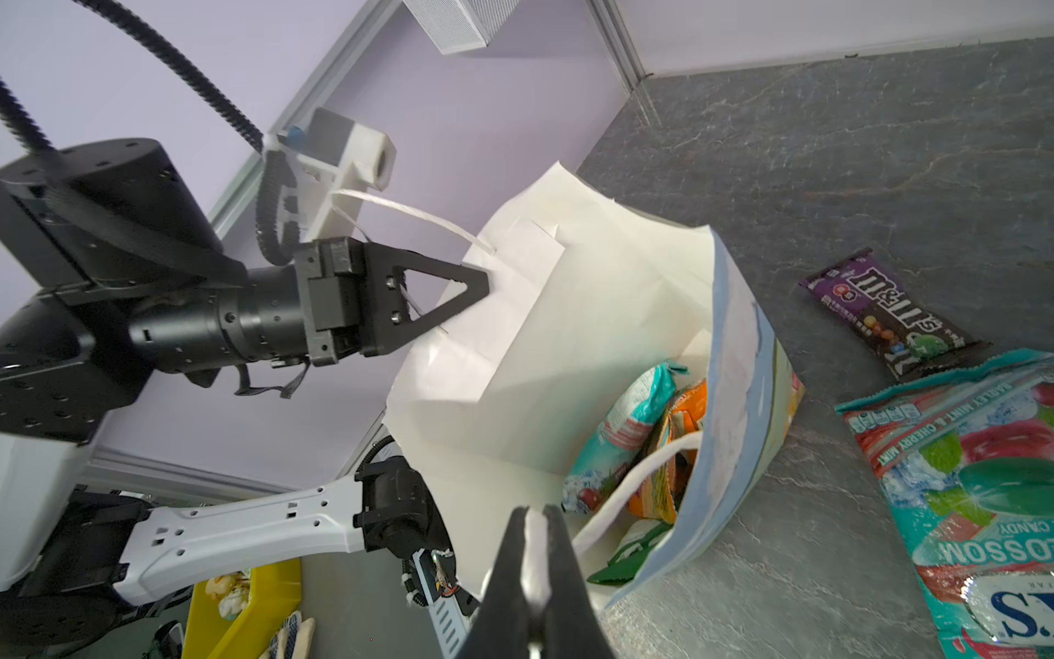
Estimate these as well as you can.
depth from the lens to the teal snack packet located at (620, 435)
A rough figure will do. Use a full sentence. The teal snack packet located at (620, 435) appears at a camera distance of 30 centimetres.
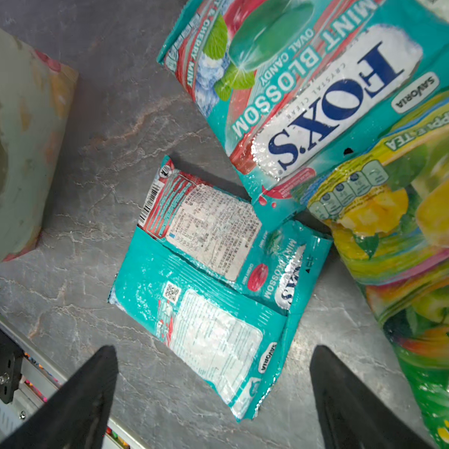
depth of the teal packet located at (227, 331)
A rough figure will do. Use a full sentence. The teal packet located at (227, 331) appears at a camera distance of 16 centimetres.
